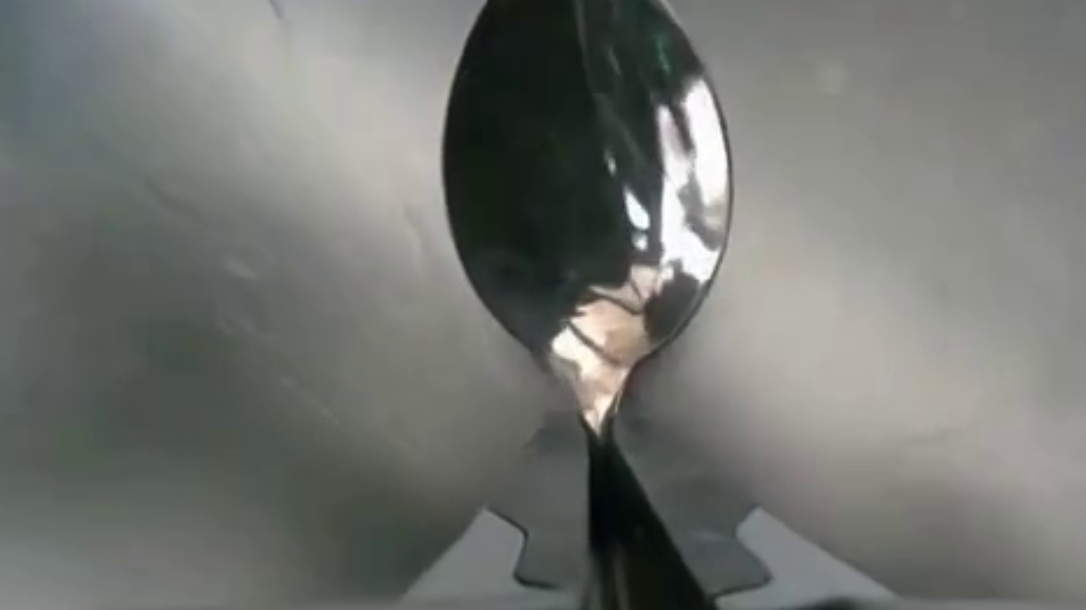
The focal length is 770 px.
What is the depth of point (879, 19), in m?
0.122
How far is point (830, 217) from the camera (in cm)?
12.0
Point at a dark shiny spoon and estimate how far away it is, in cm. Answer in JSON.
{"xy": [588, 150], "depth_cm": 11.7}
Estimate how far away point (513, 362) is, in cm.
12.3
